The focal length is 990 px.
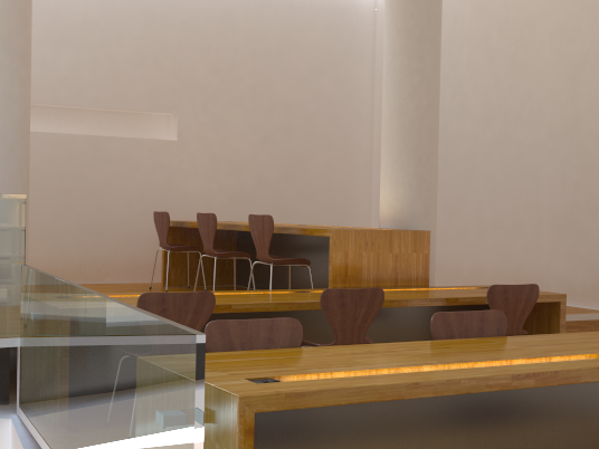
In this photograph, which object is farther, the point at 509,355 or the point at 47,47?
the point at 47,47

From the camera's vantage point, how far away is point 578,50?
795cm

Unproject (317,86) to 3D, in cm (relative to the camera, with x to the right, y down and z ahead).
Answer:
(20, -145, 1041)

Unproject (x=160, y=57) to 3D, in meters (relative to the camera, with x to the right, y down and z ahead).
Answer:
(-1.33, -1.60, 9.62)

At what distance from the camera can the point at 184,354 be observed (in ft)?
8.61

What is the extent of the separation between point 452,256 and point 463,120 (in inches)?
51.3

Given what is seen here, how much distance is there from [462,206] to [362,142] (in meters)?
1.77

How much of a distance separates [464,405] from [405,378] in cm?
21

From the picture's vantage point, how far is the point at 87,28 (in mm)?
9293

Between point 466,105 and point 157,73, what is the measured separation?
297 centimetres

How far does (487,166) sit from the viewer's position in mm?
8963

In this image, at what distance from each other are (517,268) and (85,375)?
5.48 metres

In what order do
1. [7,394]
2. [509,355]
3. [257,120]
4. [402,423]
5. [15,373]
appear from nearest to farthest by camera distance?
[402,423] → [509,355] → [7,394] → [15,373] → [257,120]

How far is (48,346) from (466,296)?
2518 millimetres

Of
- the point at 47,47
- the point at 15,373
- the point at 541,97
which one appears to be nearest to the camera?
the point at 15,373

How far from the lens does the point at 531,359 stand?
3.35m

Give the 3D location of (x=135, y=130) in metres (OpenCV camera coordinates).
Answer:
(-1.58, -0.92, 9.75)

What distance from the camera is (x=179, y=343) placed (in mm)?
2671

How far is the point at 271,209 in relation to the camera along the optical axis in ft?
33.5

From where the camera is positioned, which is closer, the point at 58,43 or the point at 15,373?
the point at 15,373

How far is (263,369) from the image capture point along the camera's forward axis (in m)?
3.03

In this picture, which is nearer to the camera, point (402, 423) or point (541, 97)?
point (402, 423)

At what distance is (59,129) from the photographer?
30.9 feet
